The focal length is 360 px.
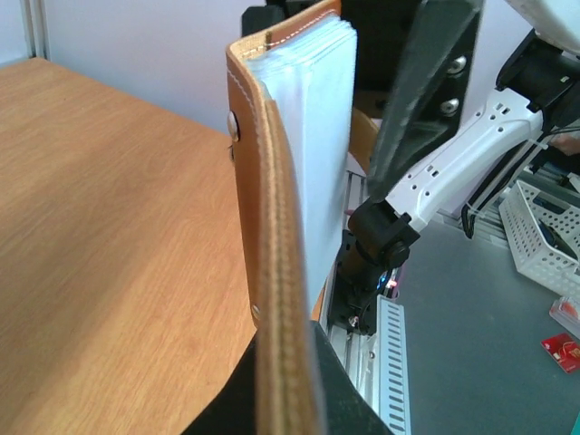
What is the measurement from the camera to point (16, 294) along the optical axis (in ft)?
1.25

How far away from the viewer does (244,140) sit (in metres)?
0.08

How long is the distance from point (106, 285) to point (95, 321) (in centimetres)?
4.7

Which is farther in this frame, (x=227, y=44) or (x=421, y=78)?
(x=227, y=44)

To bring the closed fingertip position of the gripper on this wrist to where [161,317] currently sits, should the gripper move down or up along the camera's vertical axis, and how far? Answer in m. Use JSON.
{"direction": "down", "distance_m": 0.087}

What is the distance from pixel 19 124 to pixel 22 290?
33.3 centimetres

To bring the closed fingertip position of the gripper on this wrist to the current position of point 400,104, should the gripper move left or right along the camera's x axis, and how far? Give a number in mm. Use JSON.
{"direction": "right", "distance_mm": 41}

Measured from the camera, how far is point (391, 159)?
5.04 inches

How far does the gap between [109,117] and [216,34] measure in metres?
0.26

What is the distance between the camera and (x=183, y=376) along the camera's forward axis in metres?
0.38

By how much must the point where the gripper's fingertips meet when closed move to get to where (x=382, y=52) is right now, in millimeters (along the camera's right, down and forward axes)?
(45, -111, 71)

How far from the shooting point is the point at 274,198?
6.7 centimetres

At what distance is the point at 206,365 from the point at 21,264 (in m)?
0.24

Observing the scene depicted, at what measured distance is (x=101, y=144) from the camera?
1.988 feet

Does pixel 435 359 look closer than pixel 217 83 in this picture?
Yes

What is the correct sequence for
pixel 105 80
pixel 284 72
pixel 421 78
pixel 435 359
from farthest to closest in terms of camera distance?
pixel 105 80 → pixel 435 359 → pixel 421 78 → pixel 284 72

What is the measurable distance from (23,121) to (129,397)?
0.50 meters

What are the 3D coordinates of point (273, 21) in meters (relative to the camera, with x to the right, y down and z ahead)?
(-0.006, -0.090, 0.163)

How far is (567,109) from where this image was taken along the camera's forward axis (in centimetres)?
38.1

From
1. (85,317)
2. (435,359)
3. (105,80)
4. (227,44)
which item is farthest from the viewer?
(105,80)

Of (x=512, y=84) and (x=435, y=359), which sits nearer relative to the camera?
(x=512, y=84)

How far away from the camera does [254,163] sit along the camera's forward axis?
75mm

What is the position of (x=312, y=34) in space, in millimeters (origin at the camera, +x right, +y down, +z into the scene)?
(6, -44, 87)

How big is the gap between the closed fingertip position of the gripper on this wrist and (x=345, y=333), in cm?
41.4

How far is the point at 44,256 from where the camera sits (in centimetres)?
42.3

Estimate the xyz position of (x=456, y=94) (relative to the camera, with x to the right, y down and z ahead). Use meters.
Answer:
(0.076, -0.054, 0.158)

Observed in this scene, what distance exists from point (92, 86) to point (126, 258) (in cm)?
46.2
